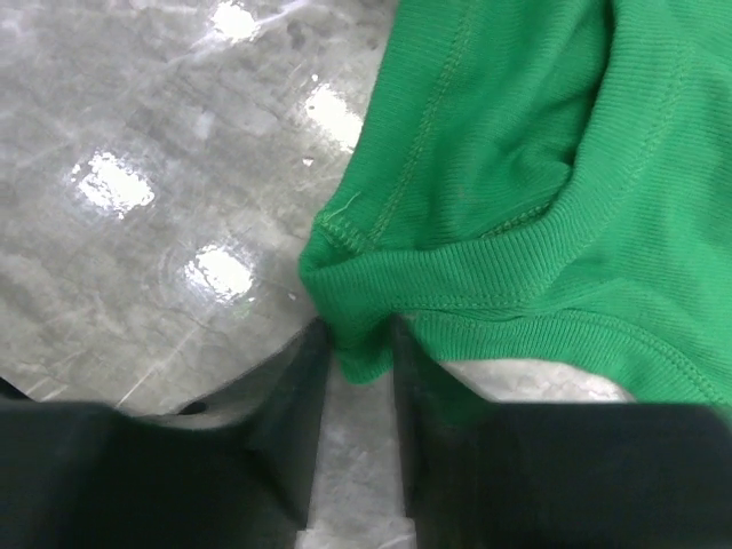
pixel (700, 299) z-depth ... 0.154 meters
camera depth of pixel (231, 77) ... 0.141 meters
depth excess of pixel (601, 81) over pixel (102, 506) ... 0.108 meters
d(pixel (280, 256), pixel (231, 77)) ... 0.059 meters
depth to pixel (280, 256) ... 0.149 meters
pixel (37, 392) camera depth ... 0.145 meters
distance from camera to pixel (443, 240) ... 0.144 meters
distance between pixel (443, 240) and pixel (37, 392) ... 0.141 meters
